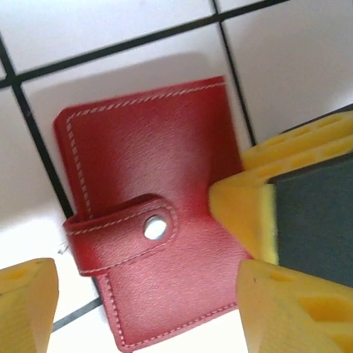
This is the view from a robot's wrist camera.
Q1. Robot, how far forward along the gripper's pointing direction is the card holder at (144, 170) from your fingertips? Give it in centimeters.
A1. 4.6 cm

